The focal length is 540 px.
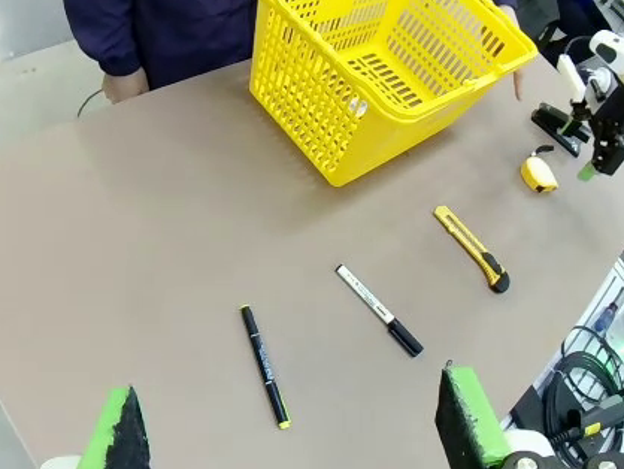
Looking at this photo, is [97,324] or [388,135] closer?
[97,324]

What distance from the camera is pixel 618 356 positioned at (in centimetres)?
92.3

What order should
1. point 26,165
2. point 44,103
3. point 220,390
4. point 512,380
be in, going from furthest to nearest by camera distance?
point 44,103, point 512,380, point 26,165, point 220,390

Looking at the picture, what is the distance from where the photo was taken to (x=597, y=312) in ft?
3.193

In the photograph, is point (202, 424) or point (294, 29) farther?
point (294, 29)

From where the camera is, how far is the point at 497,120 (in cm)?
89.7

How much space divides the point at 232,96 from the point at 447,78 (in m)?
0.337

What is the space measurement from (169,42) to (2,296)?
18.18 inches

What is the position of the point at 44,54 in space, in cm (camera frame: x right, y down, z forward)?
(-97.3, -66.5, 173.9)

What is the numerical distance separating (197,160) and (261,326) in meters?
0.217

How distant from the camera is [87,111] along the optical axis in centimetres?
167.7

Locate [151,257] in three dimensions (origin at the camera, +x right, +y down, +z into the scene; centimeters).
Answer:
(-16.9, 2.5, 55.5)

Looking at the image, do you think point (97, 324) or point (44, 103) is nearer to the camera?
point (97, 324)

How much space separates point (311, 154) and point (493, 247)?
293 millimetres

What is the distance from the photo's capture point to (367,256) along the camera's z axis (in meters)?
0.655

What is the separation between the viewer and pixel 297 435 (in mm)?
517

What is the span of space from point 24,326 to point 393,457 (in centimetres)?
40.1

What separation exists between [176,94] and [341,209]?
26.0cm

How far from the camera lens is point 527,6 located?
8.359ft

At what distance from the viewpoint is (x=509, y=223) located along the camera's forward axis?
2.551ft

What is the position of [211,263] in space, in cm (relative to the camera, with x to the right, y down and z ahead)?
(-10.8, 3.2, 57.7)

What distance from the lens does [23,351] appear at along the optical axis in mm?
458

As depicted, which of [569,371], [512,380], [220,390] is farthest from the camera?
[569,371]
